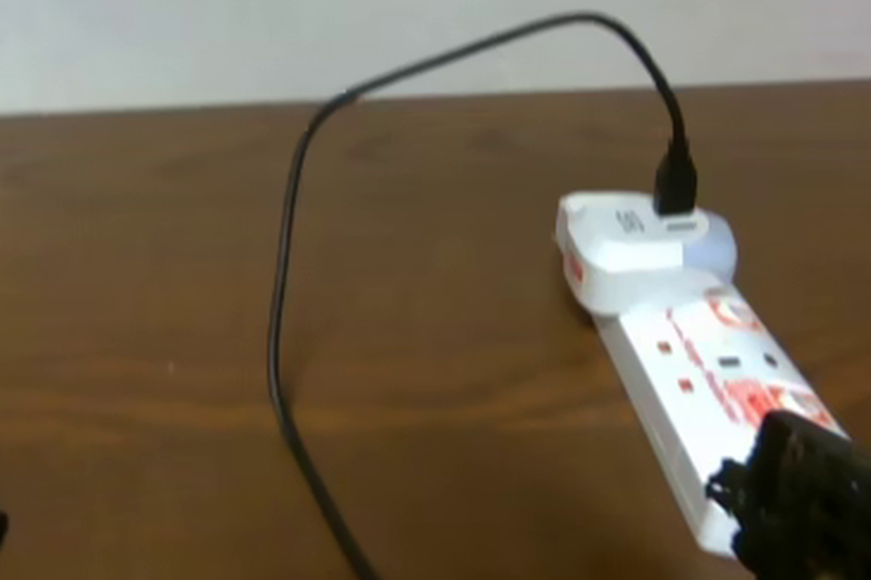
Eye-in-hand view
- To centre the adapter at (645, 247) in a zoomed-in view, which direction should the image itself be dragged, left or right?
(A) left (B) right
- (A) left
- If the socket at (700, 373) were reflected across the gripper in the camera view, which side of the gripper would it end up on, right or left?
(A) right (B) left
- (B) left
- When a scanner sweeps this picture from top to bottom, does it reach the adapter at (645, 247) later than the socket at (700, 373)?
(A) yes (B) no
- (B) no
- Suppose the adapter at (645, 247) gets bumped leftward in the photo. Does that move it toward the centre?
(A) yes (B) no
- (A) yes
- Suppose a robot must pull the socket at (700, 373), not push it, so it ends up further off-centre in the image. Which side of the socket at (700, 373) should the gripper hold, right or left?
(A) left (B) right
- (B) right
